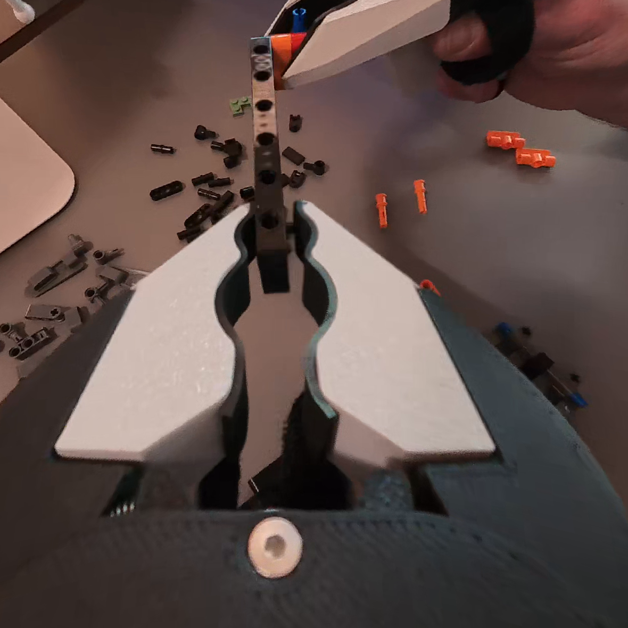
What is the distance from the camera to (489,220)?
0.980 feet

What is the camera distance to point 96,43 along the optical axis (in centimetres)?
33.3

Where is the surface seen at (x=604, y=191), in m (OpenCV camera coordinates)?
(0.204, -0.091, 0.311)

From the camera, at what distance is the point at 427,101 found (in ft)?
1.08

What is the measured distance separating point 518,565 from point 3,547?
0.199ft

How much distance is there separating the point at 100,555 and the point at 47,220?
0.956ft

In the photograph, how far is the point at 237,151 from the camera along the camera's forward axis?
0.29 meters

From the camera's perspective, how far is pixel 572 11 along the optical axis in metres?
0.17

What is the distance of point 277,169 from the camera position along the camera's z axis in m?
0.12

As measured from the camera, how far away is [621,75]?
0.676 ft

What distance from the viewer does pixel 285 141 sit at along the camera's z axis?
310mm

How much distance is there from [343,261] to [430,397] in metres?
0.04

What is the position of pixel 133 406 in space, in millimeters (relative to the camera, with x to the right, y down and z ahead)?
(-30, 14, 70)

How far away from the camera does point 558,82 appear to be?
8.48 inches

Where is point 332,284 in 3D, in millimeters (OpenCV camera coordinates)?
(4, -8, 96)
